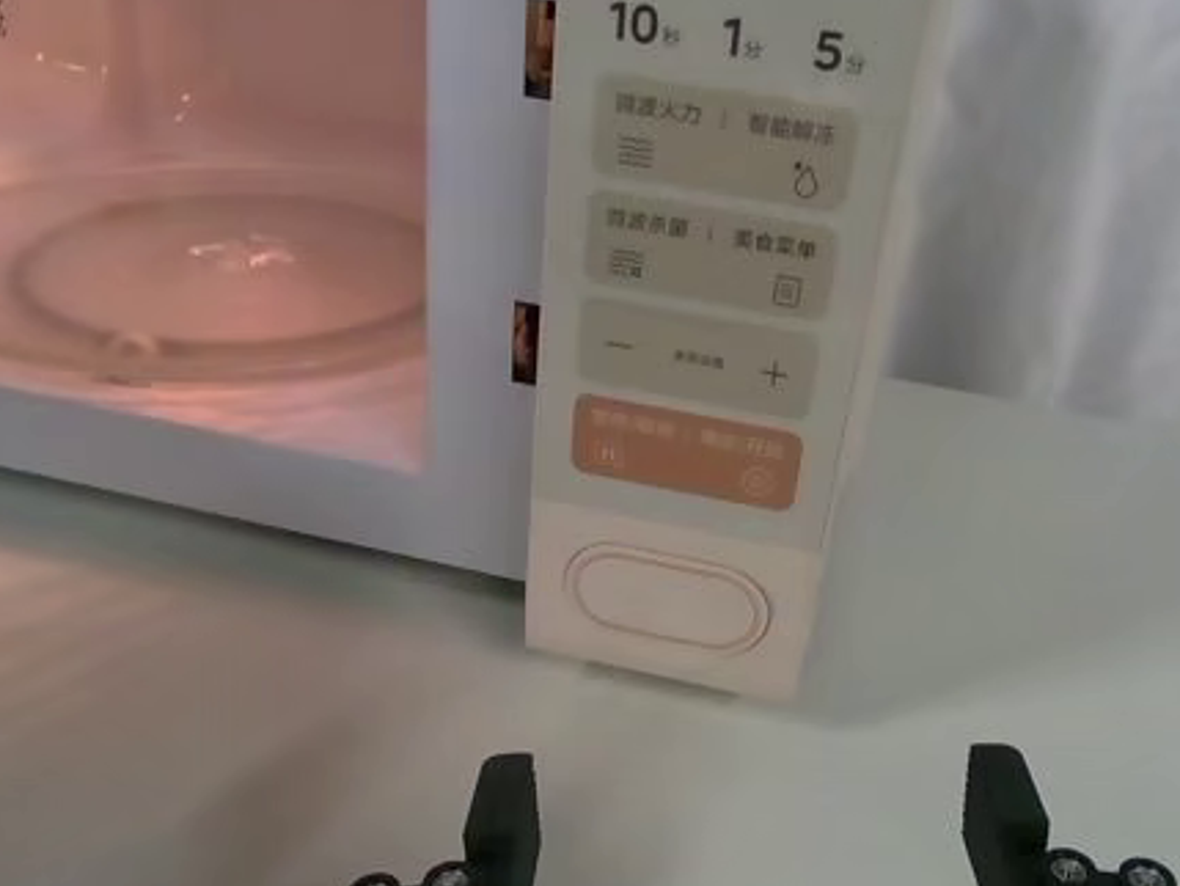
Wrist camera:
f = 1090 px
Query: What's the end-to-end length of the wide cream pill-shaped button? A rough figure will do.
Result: 6 cm
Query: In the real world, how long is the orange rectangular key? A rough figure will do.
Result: 6 cm
